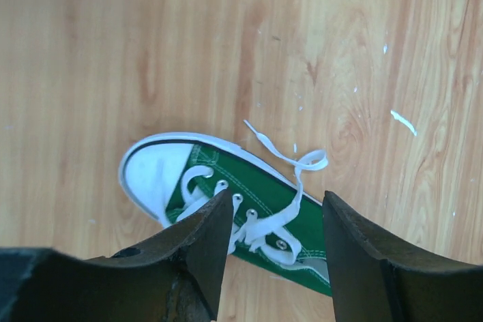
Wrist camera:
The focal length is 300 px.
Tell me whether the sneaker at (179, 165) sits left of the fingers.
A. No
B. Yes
B.
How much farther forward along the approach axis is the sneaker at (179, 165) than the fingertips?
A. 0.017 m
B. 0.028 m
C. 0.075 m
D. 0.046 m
C.
